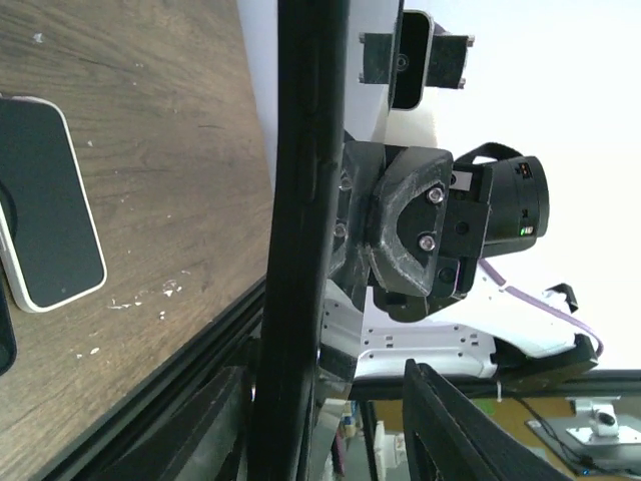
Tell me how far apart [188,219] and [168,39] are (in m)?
0.227

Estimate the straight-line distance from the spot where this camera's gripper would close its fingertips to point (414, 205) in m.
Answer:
0.098

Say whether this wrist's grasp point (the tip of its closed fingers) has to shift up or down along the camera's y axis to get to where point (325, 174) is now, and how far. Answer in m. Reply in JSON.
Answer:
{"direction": "up", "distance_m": 0.047}

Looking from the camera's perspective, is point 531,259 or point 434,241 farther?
point 531,259

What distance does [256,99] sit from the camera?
2.592 ft

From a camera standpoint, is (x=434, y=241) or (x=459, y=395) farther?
(x=434, y=241)

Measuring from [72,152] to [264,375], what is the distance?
0.318 m

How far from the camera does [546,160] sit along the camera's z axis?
71.5 cm

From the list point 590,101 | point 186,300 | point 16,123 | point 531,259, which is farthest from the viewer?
point 531,259

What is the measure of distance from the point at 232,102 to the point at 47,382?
495mm

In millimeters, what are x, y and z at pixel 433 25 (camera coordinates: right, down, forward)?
(48, -97, 173)

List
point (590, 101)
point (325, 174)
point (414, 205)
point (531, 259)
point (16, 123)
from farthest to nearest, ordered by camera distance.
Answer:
point (531, 259) > point (590, 101) > point (16, 123) > point (414, 205) > point (325, 174)

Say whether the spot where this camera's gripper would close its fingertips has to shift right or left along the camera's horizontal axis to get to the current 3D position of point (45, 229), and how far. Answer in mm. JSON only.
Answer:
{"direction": "left", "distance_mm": 205}

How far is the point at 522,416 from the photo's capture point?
823 mm

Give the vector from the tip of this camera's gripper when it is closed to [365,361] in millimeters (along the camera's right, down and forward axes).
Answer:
(51, 116, 409)

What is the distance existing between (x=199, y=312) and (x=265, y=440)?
43.0 cm

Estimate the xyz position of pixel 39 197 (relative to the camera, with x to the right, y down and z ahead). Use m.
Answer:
(-0.207, -0.033, 0.282)

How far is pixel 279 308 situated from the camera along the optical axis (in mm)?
76

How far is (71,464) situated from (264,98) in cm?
67.8

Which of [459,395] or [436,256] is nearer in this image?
[459,395]

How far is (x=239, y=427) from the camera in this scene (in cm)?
8.6

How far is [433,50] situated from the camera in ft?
0.582

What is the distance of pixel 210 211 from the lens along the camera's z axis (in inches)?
21.11

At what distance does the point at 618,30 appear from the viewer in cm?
64.7

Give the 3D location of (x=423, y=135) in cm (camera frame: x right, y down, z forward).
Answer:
(4.9, -5.4, 19.6)

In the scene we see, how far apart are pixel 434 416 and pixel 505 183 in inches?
8.51

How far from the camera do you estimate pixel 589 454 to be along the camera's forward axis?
2.174 ft
